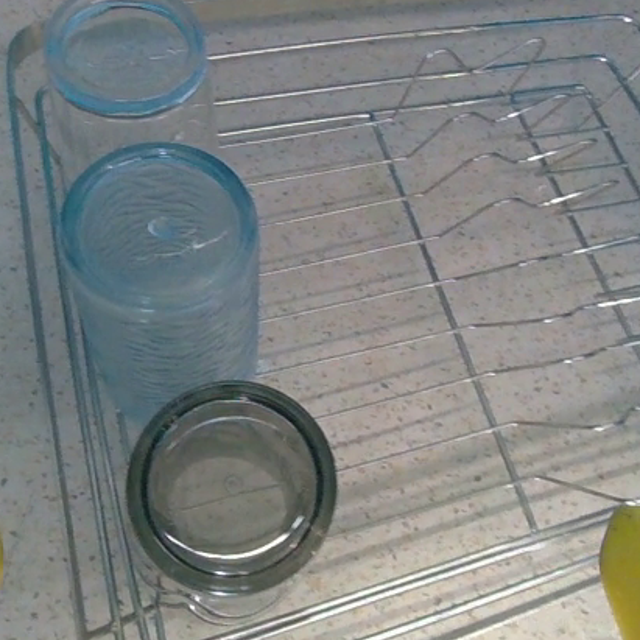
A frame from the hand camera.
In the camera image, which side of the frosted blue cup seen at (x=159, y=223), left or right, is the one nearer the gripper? right
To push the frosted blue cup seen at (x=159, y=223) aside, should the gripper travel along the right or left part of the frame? left
